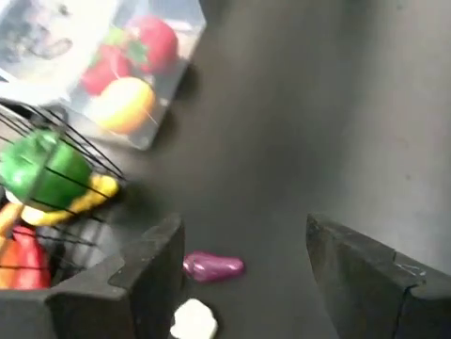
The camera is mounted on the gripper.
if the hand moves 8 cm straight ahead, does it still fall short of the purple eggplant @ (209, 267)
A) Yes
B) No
A
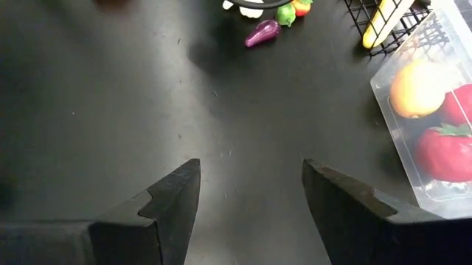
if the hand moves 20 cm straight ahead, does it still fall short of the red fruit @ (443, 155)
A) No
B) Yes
A
